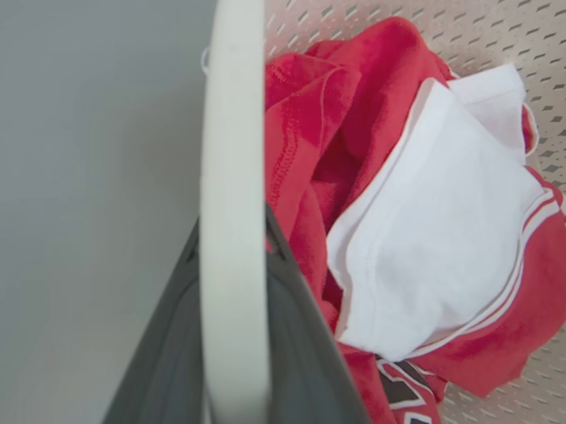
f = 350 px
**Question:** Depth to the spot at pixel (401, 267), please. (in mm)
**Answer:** 162

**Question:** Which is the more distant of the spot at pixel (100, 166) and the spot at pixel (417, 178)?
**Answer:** spot at pixel (100, 166)

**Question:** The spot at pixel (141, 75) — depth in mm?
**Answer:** 210

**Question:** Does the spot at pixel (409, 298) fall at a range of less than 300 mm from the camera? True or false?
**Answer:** true

